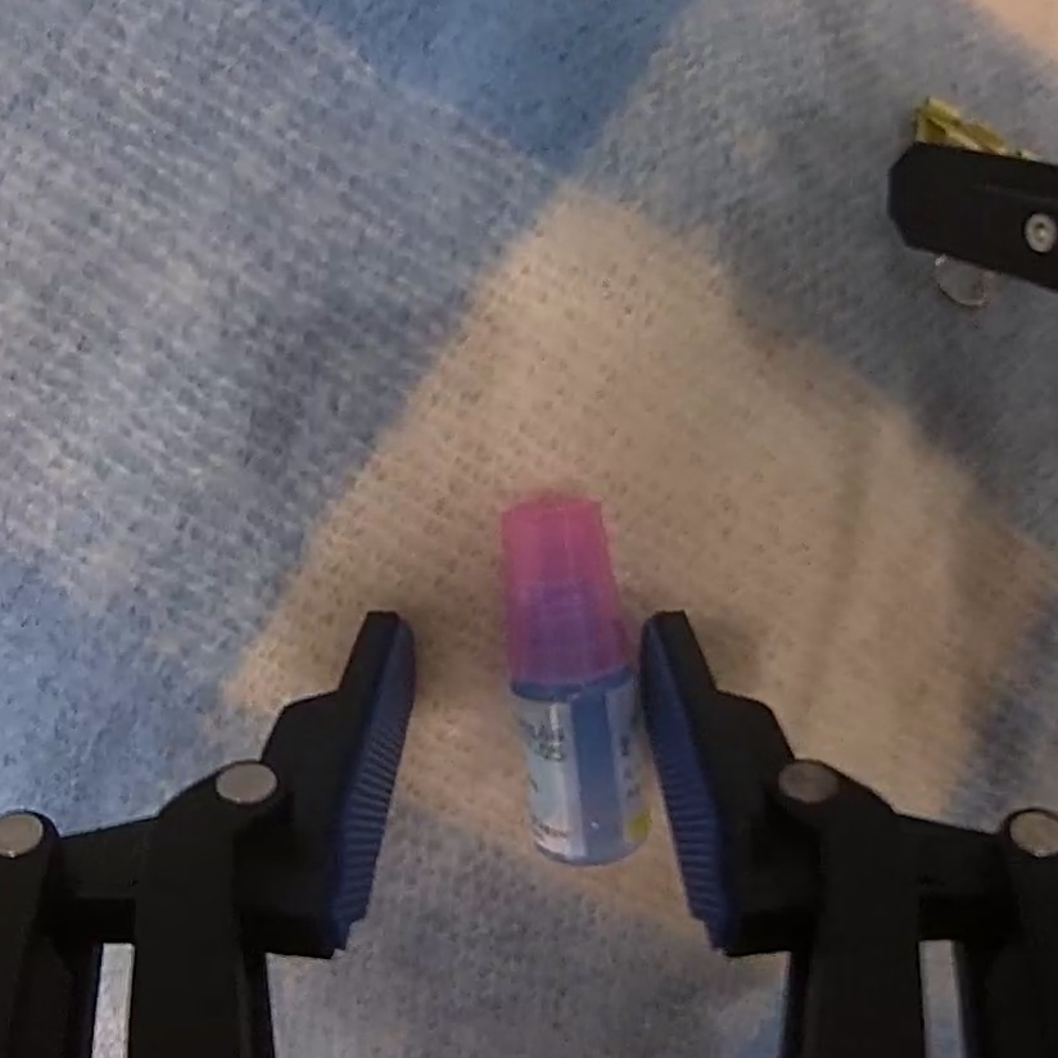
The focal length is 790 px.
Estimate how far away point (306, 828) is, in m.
0.073
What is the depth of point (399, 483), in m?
0.118
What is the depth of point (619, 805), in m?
0.108
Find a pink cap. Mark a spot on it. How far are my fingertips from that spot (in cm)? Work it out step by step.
Where the fingertips would meet: at (524, 635), depth ≈ 13.1 cm
Pink cap: at (560, 582), depth ≈ 11.2 cm
Forward = object depth − fingertip depth = 11.2 − 13.1 = -1.9 cm
Right of the fingertips ≈ 0.5 cm
Down from the fingertips ≈ -1.3 cm
Straight-line distance = √(forward² + right² + down²) = √((-1.9)² + 0.5² + (-1.3)²) = 2.4 cm
